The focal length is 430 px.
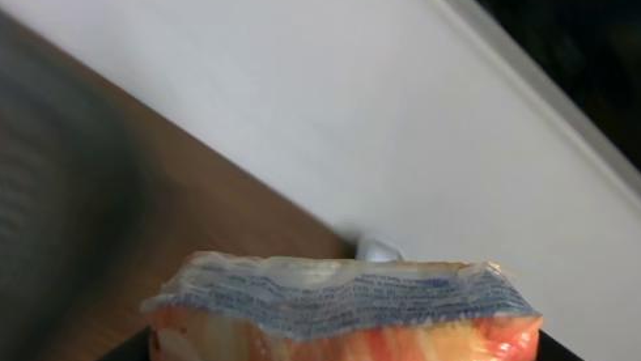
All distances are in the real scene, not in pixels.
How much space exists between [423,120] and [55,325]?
44.9 cm

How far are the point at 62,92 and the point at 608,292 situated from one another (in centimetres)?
87.7

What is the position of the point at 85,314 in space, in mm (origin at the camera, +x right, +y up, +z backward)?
(-228, -131, -420)

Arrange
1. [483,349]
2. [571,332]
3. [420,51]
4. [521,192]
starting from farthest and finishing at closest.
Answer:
1. [571,332]
2. [521,192]
3. [420,51]
4. [483,349]

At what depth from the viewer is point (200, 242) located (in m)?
0.54

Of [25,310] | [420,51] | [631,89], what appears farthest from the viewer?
[631,89]

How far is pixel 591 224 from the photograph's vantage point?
23.75 inches

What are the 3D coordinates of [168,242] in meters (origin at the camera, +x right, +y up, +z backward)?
(-0.180, -0.073, -0.509)

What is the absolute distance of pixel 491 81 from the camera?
0.48 metres

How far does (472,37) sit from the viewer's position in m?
0.45

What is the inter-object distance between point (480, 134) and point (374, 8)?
0.684 feet

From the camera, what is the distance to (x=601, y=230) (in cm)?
60.8

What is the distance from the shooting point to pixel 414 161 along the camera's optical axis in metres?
0.58

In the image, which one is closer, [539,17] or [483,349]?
[483,349]

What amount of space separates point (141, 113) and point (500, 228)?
544 millimetres

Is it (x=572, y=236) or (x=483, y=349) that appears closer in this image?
(x=483, y=349)

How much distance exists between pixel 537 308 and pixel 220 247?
23.23 inches

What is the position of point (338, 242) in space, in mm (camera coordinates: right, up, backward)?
(29, -99, -682)

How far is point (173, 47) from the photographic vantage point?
0.53 metres

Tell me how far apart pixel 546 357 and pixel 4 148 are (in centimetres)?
53.2

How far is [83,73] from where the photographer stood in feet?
1.81

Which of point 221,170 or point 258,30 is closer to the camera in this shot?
point 258,30

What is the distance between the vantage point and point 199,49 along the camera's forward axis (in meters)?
0.52
